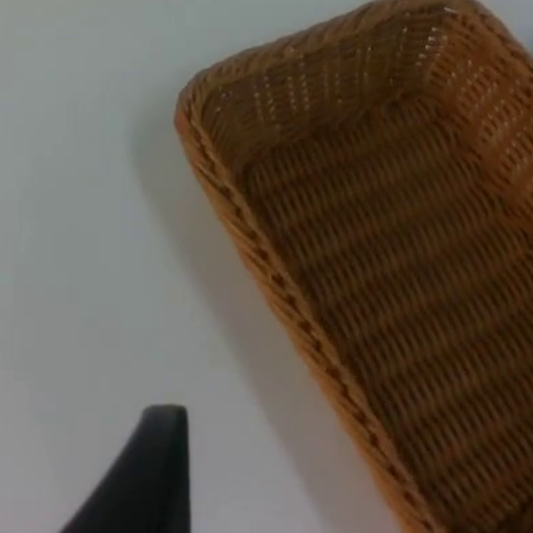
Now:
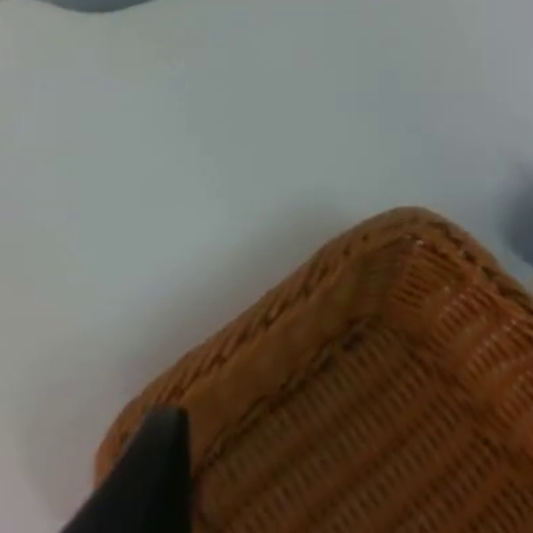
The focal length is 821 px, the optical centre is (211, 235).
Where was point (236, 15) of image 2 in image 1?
out of view
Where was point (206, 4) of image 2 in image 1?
out of view
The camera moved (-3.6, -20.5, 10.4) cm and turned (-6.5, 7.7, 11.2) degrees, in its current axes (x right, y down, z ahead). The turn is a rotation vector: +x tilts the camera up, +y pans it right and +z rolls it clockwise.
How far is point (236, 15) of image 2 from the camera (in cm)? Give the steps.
In image 1: out of view, so can't triangulate
Estimated depth ≈ 46.0 cm
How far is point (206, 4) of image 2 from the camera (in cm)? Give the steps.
In image 1: out of view, so can't triangulate
Estimated depth ≈ 46.1 cm
